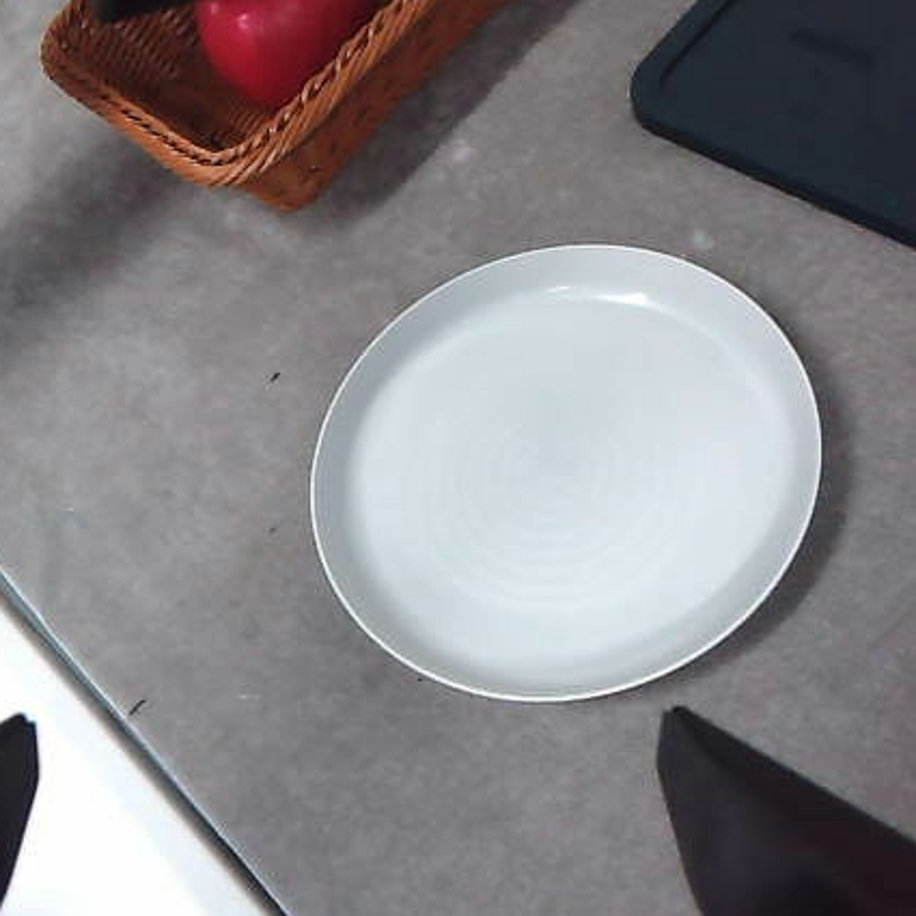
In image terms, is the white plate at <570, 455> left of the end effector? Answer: nope
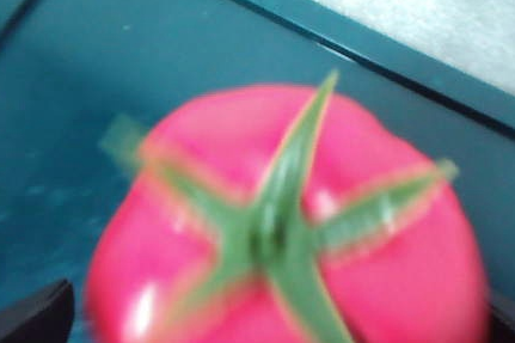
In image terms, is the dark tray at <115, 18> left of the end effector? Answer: yep
